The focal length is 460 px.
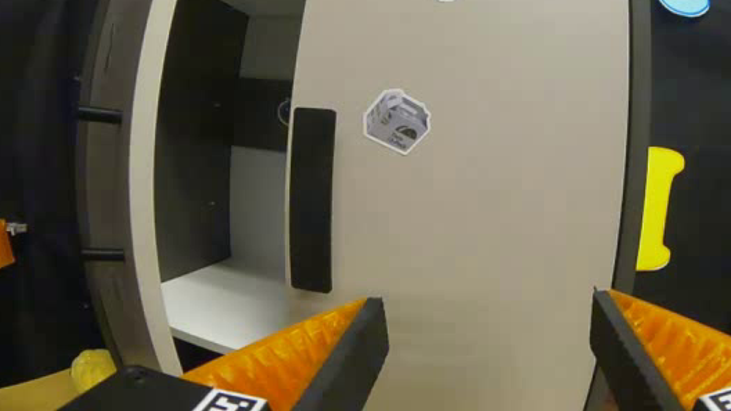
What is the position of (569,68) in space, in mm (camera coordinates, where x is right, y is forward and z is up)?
(133, 254, 100)

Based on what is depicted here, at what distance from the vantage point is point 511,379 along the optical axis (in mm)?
306

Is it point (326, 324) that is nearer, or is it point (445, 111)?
point (326, 324)

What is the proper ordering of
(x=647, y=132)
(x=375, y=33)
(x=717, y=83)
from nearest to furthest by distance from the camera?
1. (x=647, y=132)
2. (x=375, y=33)
3. (x=717, y=83)

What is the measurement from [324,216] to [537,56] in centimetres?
18.4

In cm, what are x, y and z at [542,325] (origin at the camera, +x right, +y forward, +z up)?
(11.8, 29.1, -10.4)

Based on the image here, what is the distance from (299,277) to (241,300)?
0.972ft

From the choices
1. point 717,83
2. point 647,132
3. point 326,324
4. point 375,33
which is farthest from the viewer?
point 717,83

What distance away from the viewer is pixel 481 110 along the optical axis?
0.901ft

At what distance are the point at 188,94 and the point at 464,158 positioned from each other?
0.424m

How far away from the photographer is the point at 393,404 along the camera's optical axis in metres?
0.335

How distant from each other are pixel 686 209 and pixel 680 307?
282mm

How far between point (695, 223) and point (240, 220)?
927 mm

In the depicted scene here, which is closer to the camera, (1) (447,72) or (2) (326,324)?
(2) (326,324)

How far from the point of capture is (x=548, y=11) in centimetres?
25.0

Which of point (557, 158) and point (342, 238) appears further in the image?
point (342, 238)

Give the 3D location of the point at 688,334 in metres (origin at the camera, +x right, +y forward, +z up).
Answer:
(0.084, 0.096, -0.048)

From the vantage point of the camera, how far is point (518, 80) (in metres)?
0.265

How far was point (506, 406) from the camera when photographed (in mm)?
312

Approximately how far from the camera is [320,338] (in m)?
0.134

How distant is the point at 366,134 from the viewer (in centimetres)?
29.8

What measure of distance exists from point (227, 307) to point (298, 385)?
17.99 inches

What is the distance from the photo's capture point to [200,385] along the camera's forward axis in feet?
0.320
